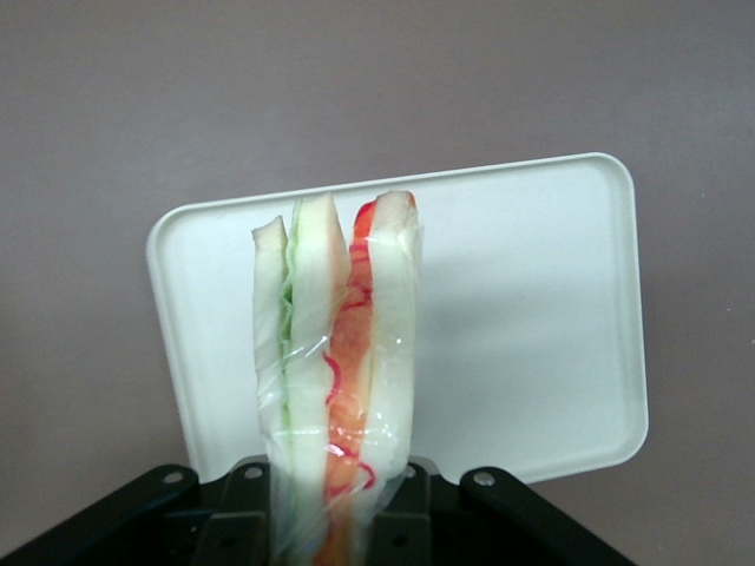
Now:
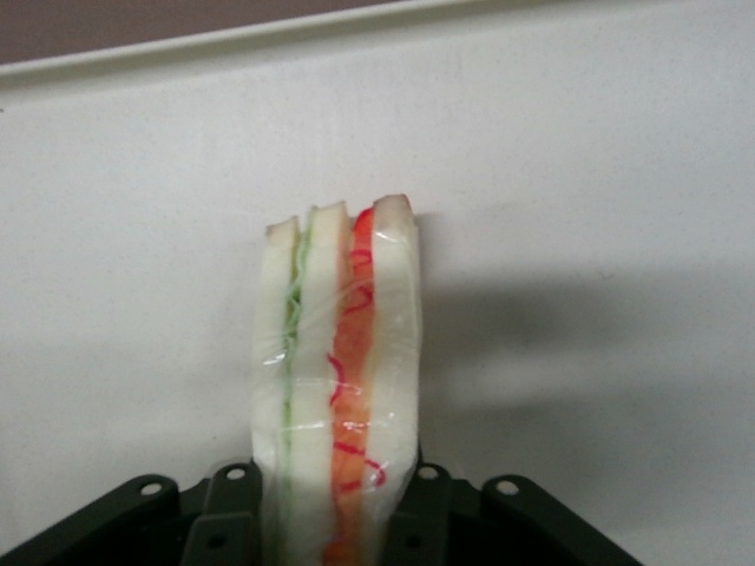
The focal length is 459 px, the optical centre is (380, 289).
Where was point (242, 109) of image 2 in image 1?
[348, 216]
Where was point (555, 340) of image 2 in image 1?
[499, 328]
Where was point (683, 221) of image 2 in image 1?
[556, 270]
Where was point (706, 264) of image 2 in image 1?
[567, 290]
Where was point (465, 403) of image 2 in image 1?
[457, 361]
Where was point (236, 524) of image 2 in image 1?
on the gripper
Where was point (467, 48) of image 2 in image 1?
[458, 190]
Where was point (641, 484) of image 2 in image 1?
[541, 397]
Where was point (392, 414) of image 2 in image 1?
moved
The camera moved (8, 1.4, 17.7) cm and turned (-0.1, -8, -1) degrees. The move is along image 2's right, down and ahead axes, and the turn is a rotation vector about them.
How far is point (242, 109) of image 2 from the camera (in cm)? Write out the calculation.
Match in image 1: (348, 216)
Lens distortion: small
With the camera's turn undone = (348, 216) rotated by (0.1, 8, 1) degrees = (413, 215)
Parallax in x = 413 - 242 = 171 px
Pixels from centre = 413 - 380 = 33 px
Depth = (focal length * move right - pixels from centre * move ahead) / parallax = (459 * 8 - 33 * 17.7) / 171 = (3672 - 584.1) / 171 = 3087.9 / 171 = 18.1 cm
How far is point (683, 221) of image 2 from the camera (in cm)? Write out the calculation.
Match in image 1: (556, 270)
Lens distortion: small
With the camera's turn undone = (556, 270) rotated by (0.1, 8, 1) degrees = (635, 272)
Parallax in y = 272 - 221 = 51 px
Pixels from centre = 272 - 289 = -17 px
Depth = (focal length * move down - pixels from centre * move ahead) / parallax = (459 * 1.4 - (-17) * 17.7) / 51 = (642.6 - (-300.9)) / 51 = 943.5 / 51 = 18.5 cm
